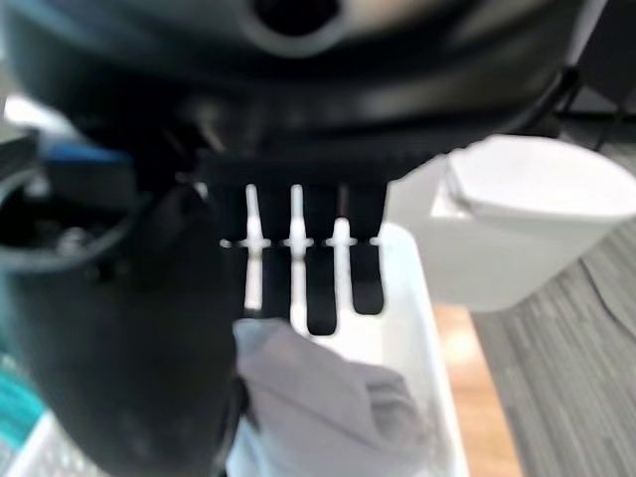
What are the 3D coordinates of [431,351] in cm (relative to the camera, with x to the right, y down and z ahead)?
(7.7, 6.8, 20.1)

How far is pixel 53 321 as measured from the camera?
61 mm

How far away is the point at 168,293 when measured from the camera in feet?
0.216

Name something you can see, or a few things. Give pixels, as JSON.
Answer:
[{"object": "grey cloth", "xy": [328, 408]}]

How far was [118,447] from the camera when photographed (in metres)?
0.078

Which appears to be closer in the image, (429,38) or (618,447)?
(429,38)

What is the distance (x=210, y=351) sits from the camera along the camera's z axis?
0.261 feet

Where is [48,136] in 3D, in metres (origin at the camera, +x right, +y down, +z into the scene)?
(-0.056, -0.024, 0.062)

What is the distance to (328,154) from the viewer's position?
0.069m

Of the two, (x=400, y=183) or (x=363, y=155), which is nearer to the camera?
(x=363, y=155)

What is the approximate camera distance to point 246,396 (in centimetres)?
11.1

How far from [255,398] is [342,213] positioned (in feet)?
0.262

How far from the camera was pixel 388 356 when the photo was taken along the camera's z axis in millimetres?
310

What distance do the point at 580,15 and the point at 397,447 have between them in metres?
0.167

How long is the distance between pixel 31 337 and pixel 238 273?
0.193ft

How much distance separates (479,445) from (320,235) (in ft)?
0.989

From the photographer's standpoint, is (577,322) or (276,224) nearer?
(276,224)

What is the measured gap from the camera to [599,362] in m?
0.806
